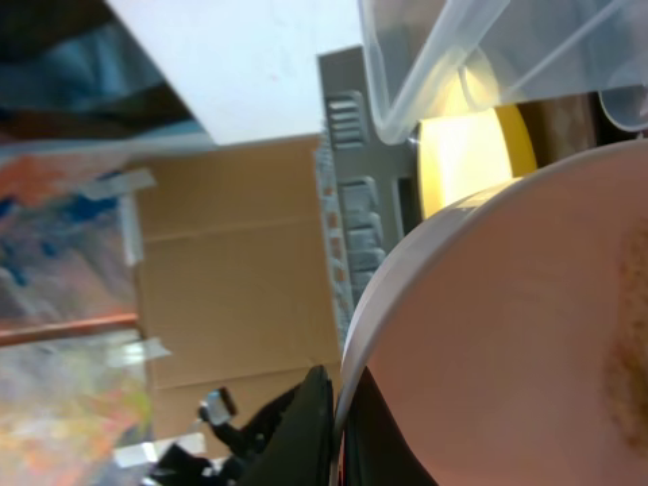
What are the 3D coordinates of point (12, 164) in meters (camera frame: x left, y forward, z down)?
(0.849, 1.203, -0.216)

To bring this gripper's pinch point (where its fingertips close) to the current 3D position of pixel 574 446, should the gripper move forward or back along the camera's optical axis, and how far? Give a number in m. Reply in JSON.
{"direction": "forward", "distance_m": 0.037}

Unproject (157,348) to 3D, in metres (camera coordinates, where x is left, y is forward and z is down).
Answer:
(0.442, 1.173, 0.282)

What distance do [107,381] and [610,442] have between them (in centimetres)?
127.7

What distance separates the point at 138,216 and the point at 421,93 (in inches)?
47.36

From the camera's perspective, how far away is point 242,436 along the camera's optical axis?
52.9 centimetres

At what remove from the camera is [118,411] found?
1177 millimetres

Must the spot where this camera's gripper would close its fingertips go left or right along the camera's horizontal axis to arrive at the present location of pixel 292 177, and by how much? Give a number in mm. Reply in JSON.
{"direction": "left", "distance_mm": 84}

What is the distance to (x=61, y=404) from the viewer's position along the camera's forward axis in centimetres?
117.9

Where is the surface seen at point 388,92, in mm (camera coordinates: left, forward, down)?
(-22, 146, -50)

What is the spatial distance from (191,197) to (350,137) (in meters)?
0.804

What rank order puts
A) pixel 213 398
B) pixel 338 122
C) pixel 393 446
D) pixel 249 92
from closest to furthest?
1. pixel 393 446
2. pixel 338 122
3. pixel 213 398
4. pixel 249 92

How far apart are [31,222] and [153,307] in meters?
0.409

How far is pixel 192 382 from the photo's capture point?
116.7 centimetres

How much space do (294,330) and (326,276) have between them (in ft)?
0.535

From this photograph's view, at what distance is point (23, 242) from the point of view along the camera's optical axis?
119.5 cm

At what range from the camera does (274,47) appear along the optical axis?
0.721 m

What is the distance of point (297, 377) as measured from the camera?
3.805 feet

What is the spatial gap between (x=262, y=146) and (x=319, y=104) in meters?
0.248

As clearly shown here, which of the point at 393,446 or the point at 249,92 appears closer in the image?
the point at 393,446

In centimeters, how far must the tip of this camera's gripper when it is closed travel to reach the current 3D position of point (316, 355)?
107.7

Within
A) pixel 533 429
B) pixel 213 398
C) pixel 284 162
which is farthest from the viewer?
pixel 284 162

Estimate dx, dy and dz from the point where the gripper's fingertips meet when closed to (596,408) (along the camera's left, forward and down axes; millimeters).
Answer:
(-82, 37, 16)

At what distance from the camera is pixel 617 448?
0.429 ft

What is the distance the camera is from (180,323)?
3.843 feet

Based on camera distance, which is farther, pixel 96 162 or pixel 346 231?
pixel 96 162

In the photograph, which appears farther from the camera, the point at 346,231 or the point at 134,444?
the point at 134,444
